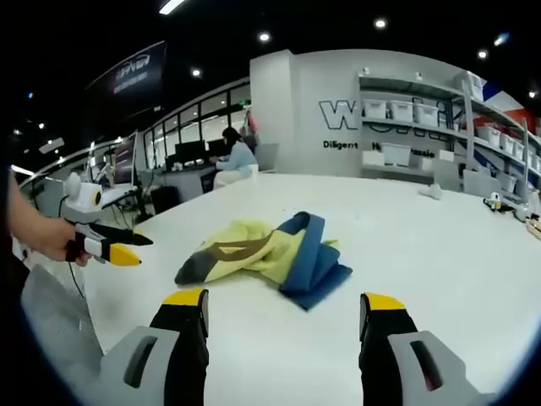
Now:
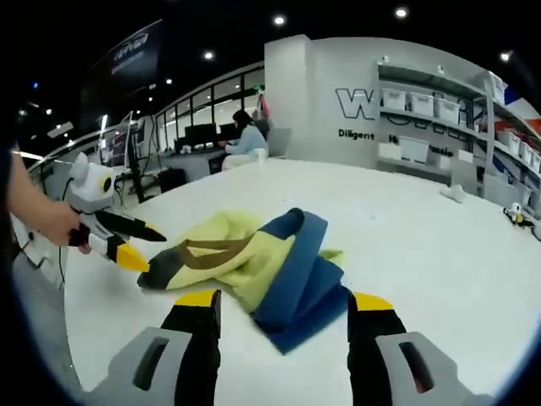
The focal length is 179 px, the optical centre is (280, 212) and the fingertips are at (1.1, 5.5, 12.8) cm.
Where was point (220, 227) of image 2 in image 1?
[240, 231]
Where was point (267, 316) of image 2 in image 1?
[291, 286]
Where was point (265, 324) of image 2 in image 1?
[290, 291]
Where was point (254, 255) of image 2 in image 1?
[275, 246]
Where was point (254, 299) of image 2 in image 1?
[278, 277]
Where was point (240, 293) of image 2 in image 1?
[267, 275]
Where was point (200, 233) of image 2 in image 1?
[226, 236]
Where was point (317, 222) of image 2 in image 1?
[317, 220]
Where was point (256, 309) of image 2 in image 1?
[283, 283]
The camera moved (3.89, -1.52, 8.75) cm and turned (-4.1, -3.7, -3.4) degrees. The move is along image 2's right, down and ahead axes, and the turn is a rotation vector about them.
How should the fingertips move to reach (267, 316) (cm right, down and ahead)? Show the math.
Same point in image 1: (291, 286)
Lens distortion: too large to triangulate
Depth: about 15.2 cm
Right of the camera: about -1.2 cm
Down from the camera: about 10.1 cm
Offset = (right, down, depth) - fingertips = (-1.2, 10.1, 15.2) - (1.1, 5.5, 12.8) = (-2.3, 4.6, 2.4) cm
Is that point where the fingertips would close? no
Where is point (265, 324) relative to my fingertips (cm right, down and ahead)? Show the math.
Same point in image 1: (290, 291)
Lens distortion: too large to triangulate
Depth: about 15.8 cm
Right of the camera: about -1.5 cm
Down from the camera: about 11.5 cm
Offset = (right, down, depth) - fingertips = (-1.5, 11.5, 15.8) - (1.1, 5.5, 12.8) = (-2.6, 6.0, 3.0) cm
Is that point where the fingertips would close? no
